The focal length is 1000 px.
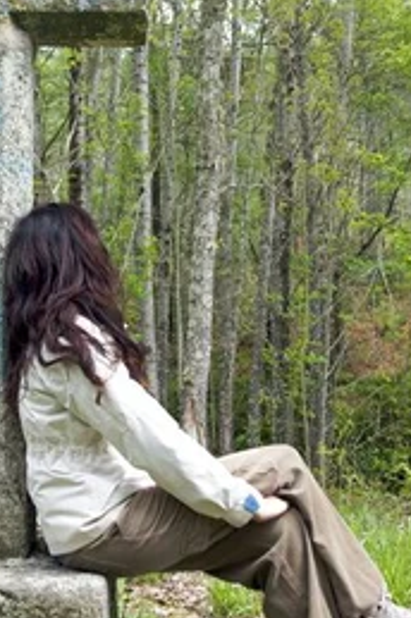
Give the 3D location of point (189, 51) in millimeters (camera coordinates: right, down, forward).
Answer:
(-232, -3868, 14828)

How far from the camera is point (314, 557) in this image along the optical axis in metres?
2.99

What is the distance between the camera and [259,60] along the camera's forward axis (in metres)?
13.7

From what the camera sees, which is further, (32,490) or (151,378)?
(151,378)

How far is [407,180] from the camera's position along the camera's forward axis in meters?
14.2

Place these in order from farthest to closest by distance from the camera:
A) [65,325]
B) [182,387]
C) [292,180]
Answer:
[292,180], [182,387], [65,325]

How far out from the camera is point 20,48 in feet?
10.2

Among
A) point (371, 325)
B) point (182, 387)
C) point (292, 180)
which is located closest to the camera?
point (182, 387)

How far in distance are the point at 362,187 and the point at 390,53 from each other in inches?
101

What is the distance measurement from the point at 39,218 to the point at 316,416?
1077 centimetres

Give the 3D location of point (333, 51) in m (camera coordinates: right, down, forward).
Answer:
(1.70, -3.45, 13.37)

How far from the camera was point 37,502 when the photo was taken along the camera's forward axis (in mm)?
2952

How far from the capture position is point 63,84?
12471 mm

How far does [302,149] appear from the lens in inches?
493

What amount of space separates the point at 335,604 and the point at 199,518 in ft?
1.60

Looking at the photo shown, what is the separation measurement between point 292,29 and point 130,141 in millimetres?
2725

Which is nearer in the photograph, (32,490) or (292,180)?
(32,490)

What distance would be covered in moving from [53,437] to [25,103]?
41.8 inches

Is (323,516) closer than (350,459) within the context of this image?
Yes

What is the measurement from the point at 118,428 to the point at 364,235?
1411 centimetres

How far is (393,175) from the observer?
1395 centimetres

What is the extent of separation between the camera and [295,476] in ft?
9.83

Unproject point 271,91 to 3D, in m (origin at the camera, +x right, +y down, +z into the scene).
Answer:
(0.99, -3.31, 15.20)
